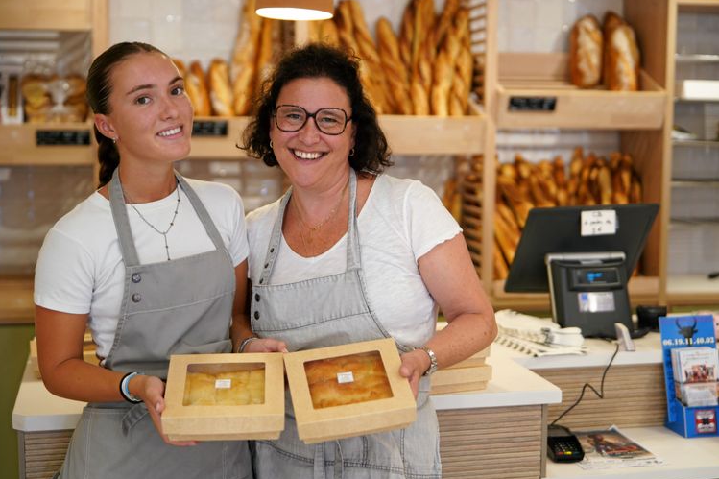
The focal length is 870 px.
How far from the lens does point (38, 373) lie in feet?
6.69

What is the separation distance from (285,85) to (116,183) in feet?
1.30

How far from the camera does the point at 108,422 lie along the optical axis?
63.2 inches

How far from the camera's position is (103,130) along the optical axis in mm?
1620

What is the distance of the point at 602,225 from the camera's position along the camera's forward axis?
8.29 feet

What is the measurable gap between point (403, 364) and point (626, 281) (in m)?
1.30

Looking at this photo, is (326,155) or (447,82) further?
(447,82)

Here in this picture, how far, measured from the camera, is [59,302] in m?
1.51

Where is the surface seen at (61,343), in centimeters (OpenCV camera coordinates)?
(-52, 18, 153)

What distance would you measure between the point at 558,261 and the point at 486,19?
1.37 m

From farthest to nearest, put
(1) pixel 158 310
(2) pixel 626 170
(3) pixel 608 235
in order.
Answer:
(2) pixel 626 170
(3) pixel 608 235
(1) pixel 158 310

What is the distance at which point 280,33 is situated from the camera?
12.0ft

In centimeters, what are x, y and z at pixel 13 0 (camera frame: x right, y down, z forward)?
(-129, -89, 325)

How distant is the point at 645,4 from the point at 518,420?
2533mm

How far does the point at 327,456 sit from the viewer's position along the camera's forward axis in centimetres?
168

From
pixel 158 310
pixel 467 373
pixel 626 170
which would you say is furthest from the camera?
pixel 626 170

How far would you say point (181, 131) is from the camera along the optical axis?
160 cm

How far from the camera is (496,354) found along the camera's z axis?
2333 mm

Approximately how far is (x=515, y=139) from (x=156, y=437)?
9.08 ft

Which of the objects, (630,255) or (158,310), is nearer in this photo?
(158,310)

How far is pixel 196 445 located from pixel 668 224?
8.96ft

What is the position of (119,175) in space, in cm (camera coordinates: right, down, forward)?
(-45, -12, 163)
